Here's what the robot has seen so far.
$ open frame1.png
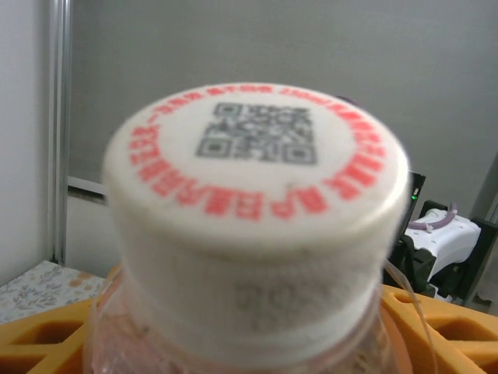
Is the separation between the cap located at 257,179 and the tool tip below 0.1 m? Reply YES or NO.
YES
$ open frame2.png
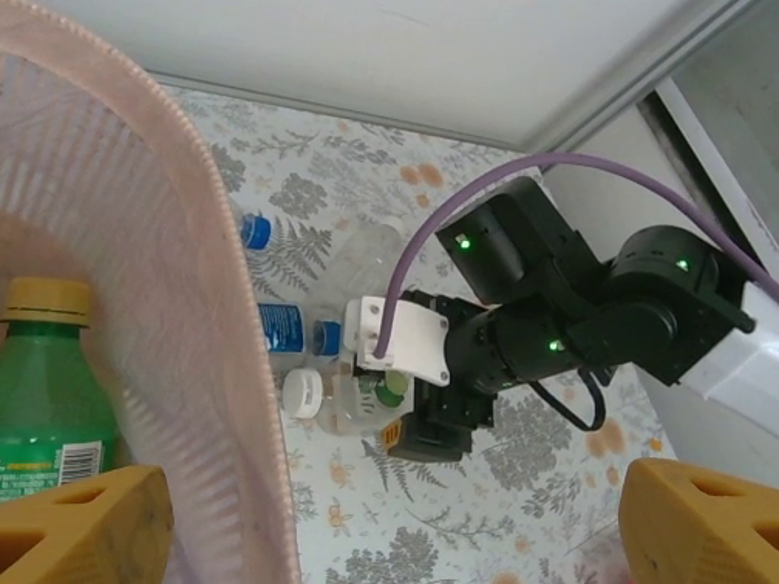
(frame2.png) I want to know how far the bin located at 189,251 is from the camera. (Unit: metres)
0.203
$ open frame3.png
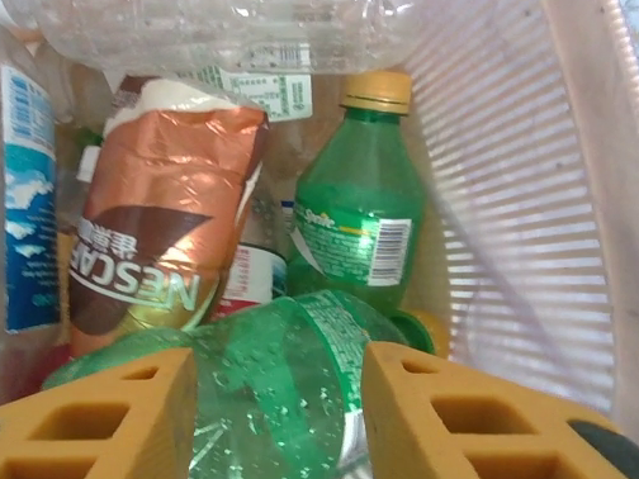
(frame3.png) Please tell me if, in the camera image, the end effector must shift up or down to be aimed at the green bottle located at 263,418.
down
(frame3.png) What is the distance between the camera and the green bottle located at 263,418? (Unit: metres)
0.145
